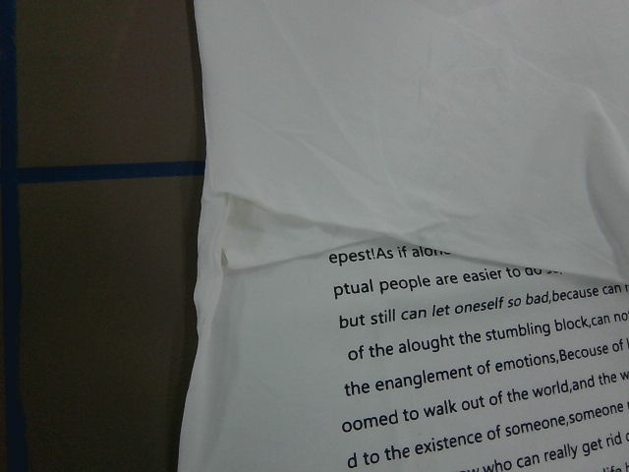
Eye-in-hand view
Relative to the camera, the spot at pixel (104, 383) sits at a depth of 273mm.
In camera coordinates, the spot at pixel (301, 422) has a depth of 289mm.
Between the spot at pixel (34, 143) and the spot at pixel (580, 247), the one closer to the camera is the spot at pixel (34, 143).
